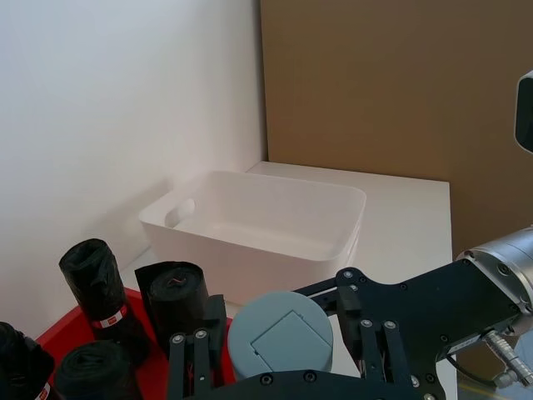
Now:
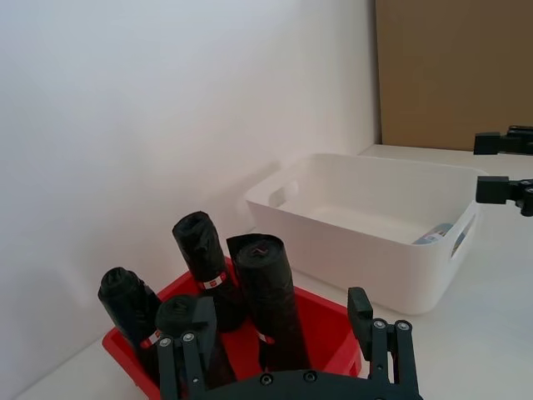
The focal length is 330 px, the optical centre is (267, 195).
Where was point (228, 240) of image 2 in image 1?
[137, 271]
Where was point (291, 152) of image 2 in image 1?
[184, 169]
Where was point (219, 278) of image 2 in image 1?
[119, 313]
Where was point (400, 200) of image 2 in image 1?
[293, 216]
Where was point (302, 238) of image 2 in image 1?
[207, 260]
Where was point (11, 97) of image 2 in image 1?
out of view
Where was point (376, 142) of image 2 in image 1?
[263, 158]
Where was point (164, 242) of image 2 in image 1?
[36, 275]
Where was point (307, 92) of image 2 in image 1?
[200, 109]
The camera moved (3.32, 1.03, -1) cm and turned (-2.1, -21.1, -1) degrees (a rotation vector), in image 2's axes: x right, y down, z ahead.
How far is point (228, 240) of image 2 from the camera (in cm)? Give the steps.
Match in image 1: (137, 271)
Lens distortion: small
With the camera's turn undone = (137, 271) rotated by (2.1, 21.1, 1) degrees = (264, 252)
Shift in x = 264 - 228 = 36 px
Pixels from centre = 264 - 267 = -3 px
Depth = (focal length * move right - pixels from centre * move ahead) / shift = (330 * 3.32 - (-3) * (-1)) / 36 = (1095.6 - 3) / 36 = 1092.6 / 36 = 30.3 cm
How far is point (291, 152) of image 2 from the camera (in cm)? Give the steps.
Match in image 1: (184, 169)
Lens distortion: small
With the camera's turn undone = (184, 169) rotated by (2.1, 21.1, 1) degrees = (308, 157)
Shift in x = 308 - 291 = 17 px
Pixels from centre = 308 - 267 = 41 px
Depth = (focal length * move right - pixels from centre * move ahead) / shift = (330 * 3.32 - 41 * (-1)) / 17 = (1095.6 - (-41)) / 17 = 1136.6 / 17 = 66.9 cm
